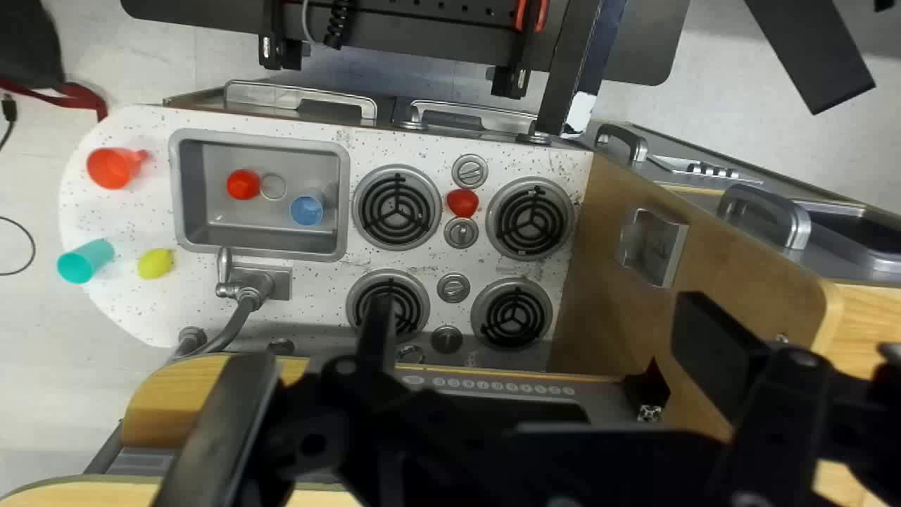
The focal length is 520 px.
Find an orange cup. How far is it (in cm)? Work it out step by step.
Position in the image: (114, 163)
Endpoints: (117, 148), (117, 189)
Apparent size = 189 - 148 = 41 px
Real size: about 5.4 cm
Distance from the camera = focal length * real size / apparent size = 520 * 5.4 / 41 = 68.5 cm
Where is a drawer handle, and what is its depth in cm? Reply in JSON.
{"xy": [780, 224], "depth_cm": 40.9}
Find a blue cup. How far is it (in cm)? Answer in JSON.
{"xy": [79, 263], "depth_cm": 70.3}
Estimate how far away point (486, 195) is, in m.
0.755
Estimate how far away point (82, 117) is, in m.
1.208
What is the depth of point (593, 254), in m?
0.715
